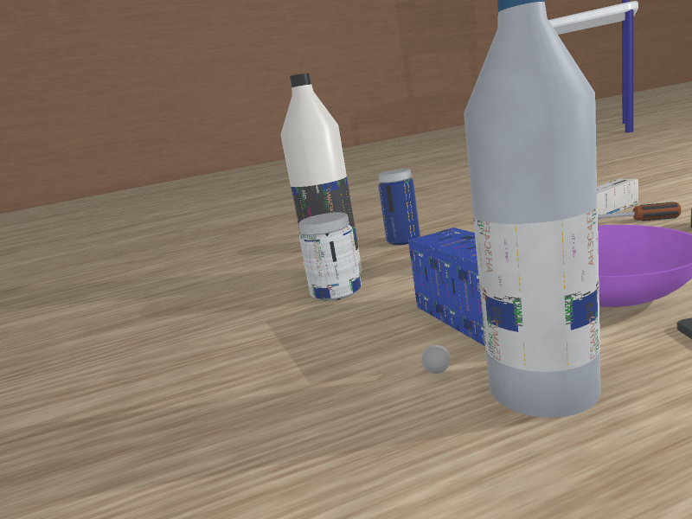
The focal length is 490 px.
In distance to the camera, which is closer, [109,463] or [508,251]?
[508,251]

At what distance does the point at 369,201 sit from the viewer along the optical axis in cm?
138.0

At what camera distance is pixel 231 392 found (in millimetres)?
492

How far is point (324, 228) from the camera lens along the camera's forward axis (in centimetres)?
65.6

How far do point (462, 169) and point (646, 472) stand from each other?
1445 mm

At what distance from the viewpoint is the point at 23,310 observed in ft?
2.97

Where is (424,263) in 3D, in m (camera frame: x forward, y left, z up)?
(0.570, -0.091, -0.005)

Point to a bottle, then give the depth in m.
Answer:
(535, 217), 0.332 m

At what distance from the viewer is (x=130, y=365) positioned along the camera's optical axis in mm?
594

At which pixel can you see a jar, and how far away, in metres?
(399, 206), 0.877 metres

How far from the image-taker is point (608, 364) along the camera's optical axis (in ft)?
1.41

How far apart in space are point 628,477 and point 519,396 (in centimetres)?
9.0

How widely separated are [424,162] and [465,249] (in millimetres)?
1603

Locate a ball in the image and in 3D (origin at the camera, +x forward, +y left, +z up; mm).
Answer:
(435, 359), at (449, -82, -92)

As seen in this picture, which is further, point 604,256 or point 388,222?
point 388,222

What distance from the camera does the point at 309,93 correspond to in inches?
27.85

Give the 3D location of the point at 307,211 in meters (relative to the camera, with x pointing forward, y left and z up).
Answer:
(0.732, 0.058, 0.072)

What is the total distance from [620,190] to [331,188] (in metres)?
0.53

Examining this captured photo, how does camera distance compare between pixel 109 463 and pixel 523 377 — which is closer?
pixel 523 377

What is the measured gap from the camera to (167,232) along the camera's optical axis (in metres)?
1.45
